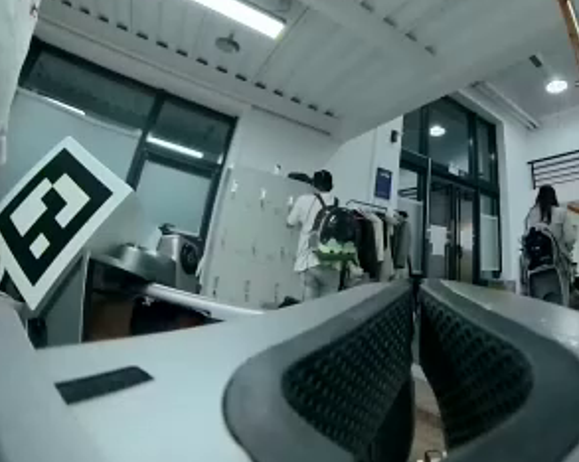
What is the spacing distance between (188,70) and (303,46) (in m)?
1.477

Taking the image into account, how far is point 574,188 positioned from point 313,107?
19.668ft

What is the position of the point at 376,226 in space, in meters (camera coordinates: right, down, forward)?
(1.041, -0.032, 3.649)

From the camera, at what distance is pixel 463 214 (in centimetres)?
500.8

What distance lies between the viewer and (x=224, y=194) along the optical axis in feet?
10.288

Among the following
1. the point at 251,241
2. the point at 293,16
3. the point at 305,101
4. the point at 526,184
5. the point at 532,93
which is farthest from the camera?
the point at 526,184

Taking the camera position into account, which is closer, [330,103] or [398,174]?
[330,103]

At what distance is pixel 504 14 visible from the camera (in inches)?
52.62

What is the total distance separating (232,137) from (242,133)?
258 mm

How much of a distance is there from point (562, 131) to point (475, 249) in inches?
144.94

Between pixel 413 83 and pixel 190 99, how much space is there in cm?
272.1

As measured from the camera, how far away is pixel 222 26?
2498 millimetres

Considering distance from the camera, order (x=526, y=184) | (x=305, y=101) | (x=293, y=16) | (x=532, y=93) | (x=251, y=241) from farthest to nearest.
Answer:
1. (x=526, y=184)
2. (x=532, y=93)
3. (x=305, y=101)
4. (x=251, y=241)
5. (x=293, y=16)

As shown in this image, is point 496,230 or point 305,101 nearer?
point 305,101

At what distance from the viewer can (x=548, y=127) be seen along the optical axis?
193.19 inches

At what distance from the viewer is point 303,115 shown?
364.5 cm

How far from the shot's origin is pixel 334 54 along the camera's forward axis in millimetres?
2452

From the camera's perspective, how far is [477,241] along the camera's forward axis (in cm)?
505.5

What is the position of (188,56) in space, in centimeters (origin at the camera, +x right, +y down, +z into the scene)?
(-127.8, -184.7, 316.8)

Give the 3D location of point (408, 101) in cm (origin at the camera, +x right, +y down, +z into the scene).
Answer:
(108.4, -121.5, 250.8)

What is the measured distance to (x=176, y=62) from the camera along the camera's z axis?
3156mm

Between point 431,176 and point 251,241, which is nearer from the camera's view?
point 251,241

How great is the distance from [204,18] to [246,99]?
3.621 feet
